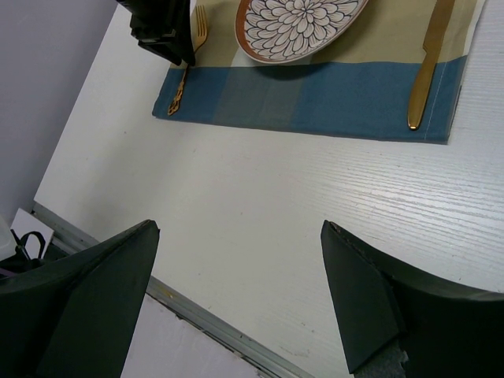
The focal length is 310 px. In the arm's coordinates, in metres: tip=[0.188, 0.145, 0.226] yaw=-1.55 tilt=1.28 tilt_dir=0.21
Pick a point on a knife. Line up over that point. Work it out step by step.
Knife: at (429, 71)
Where the gripper would land: (351, 269)
Offset right in the picture ≈ 0.107 m
Offset up in the picture ≈ 0.206 m
Picture right, in the arm's axes = (cos(yaw), sin(yaw)) = (cos(-1.55), sin(-1.55)) = (0.021, -1.000)
Picture up, in the arm's axes = (-sin(yaw), cos(yaw)) = (1.000, 0.021)
Move = offset right × picture right + offset up × picture up = 0.107 × (0.021, -1.000) + 0.206 × (1.000, 0.021) = (0.208, -0.103) m
Target = tip + move = (0.188, 0.145) + (0.208, -0.103) = (0.396, 0.042) m
Length of the move = √(0.208² + (-0.103)²) = 0.232 m
Lined up before the move (within 0.02 m)? 0.232 ≥ 0.02, so no
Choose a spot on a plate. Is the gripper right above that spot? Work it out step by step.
Plate: at (299, 24)
Where the gripper would land: (351, 269)
Offset right in the picture ≈ -0.035 m
Offset up in the picture ≈ 0.343 m
Picture right, in the arm's axes = (cos(yaw), sin(yaw)) = (cos(-1.55), sin(-1.55)) = (0.021, -1.000)
Picture up, in the arm's axes = (-sin(yaw), cos(yaw)) = (1.000, 0.021)
Move = offset right × picture right + offset up × picture up = -0.035 × (0.021, -1.000) + 0.343 × (1.000, 0.021) = (0.342, 0.042) m
Target = tip + move = (0.188, 0.145) + (0.342, 0.042) = (0.530, 0.187) m
Length of the move = √(0.342² + 0.042²) = 0.345 m
Lined up (within 0.02 m)? 0.345 ≥ 0.02, so no
